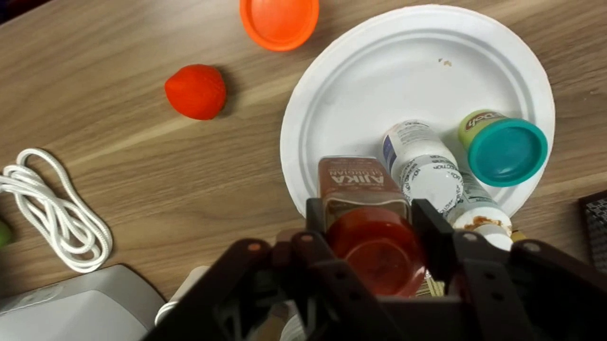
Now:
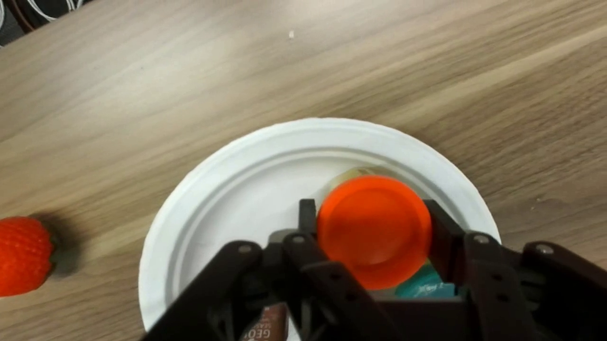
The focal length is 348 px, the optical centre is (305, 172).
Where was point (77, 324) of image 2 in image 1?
[225, 155]
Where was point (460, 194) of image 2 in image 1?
[533, 77]
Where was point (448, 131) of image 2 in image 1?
[532, 28]
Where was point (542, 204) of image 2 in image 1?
[593, 97]
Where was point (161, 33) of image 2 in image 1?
out of view
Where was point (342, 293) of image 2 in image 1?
on the gripper
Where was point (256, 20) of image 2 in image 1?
out of view
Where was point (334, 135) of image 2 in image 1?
[447, 20]
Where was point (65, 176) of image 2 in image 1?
[233, 39]
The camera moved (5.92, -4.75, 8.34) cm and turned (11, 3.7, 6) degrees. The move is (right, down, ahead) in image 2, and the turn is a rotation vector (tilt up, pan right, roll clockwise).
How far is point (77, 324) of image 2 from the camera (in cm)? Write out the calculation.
Same point in image 1: (225, 155)
Lens distortion: small
Without the rotation = (225, 155) rotated by (-11, -3.7, -6) degrees = (202, 232)
Parallax in x = 202 − 77 = 125 px
Pixels from centre = 202 − 305 = -103 px
Depth = (focal length × move right − pixels from centre × move ahead) ÷ parallax = (348 × 5.92 − (-103) × 8.34) ÷ 125 = (2060.16 − (-859.02)) ÷ 125 = 2919.18 ÷ 125 = 23.4 cm
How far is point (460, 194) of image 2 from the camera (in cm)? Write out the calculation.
Same point in image 1: (533, 77)
Lens distortion: small
Without the rotation = (533, 77) rotated by (-11, -3.7, -6) degrees = (488, 128)
Parallax in y = 128 − 194 = -66 px
Pixels from centre = 128 − 172 = -44 px
Depth = (focal length × move down − pixels from centre × move ahead) ÷ parallax = (348 × (-4.75) − (-44) × 8.34) ÷ (-66) = (-1653 − (-366.96)) ÷ (-66) = -1286.04 ÷ (-66) = 19.5 cm
